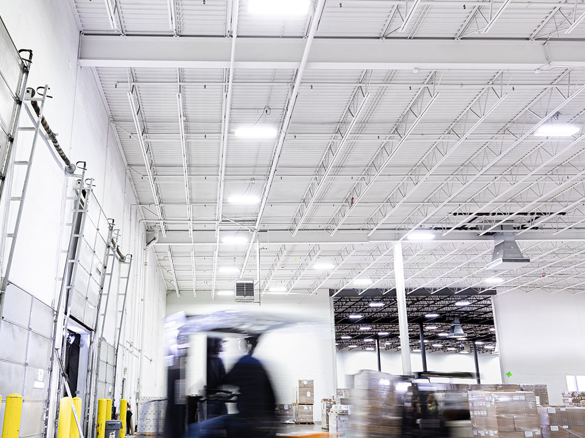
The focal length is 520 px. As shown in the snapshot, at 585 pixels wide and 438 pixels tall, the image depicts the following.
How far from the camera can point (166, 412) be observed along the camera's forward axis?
14.3 ft

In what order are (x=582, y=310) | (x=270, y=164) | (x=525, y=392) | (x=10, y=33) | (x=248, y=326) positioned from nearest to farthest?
(x=248, y=326) < (x=10, y=33) < (x=525, y=392) < (x=270, y=164) < (x=582, y=310)

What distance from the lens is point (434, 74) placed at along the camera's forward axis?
13900 millimetres

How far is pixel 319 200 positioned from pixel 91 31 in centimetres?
1090

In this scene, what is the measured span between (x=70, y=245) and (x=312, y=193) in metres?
10.9

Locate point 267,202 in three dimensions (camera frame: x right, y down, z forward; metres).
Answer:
(-1.05, -0.58, 20.21)

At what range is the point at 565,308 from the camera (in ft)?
106

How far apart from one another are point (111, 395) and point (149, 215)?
8.26 metres

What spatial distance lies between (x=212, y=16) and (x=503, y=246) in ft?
46.7

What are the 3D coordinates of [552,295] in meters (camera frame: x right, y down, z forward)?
(14.98, 4.70, 32.45)

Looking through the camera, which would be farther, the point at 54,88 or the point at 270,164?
the point at 270,164

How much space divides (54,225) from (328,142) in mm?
9292

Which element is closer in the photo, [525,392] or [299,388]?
[525,392]

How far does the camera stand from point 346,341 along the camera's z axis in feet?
151

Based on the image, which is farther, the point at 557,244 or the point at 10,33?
the point at 557,244

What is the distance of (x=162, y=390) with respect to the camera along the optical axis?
25041 mm

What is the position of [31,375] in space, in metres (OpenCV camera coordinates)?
(-4.50, 2.69, 8.23)

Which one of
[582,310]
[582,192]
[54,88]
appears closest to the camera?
[54,88]

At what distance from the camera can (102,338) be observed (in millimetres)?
12825

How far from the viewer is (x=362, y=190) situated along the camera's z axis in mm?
19028

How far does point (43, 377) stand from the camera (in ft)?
29.1

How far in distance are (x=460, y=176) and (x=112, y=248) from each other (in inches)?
468

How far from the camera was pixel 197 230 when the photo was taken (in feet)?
73.8
